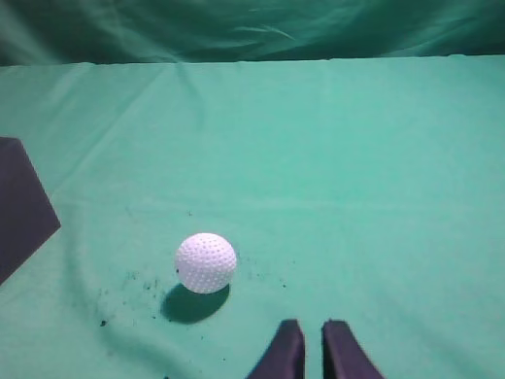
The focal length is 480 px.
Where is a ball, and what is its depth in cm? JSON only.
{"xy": [206, 263], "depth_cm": 28.6}
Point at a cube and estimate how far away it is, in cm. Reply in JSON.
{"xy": [19, 208], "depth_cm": 33.6}
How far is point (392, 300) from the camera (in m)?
0.30
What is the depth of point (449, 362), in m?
0.26
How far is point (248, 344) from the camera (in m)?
0.28
